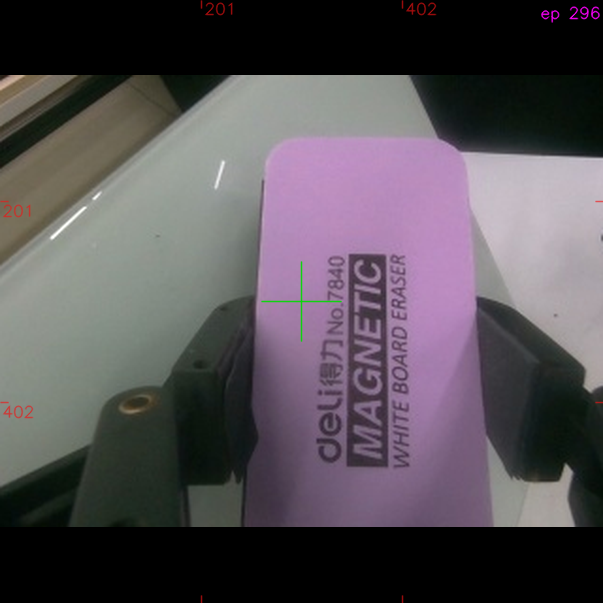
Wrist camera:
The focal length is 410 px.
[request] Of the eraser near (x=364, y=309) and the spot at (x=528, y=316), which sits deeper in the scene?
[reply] the spot at (x=528, y=316)
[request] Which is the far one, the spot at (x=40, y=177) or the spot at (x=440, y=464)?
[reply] the spot at (x=40, y=177)
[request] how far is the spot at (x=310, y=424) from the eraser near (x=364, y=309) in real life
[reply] 1.0 in
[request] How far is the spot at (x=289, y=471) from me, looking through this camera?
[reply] 2.9 in
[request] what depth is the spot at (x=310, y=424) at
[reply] 3.0 in
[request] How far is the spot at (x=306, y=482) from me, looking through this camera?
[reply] 2.9 in
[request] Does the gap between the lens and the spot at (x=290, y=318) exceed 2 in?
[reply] yes
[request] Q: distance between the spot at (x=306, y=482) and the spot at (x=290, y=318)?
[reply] 1.2 in
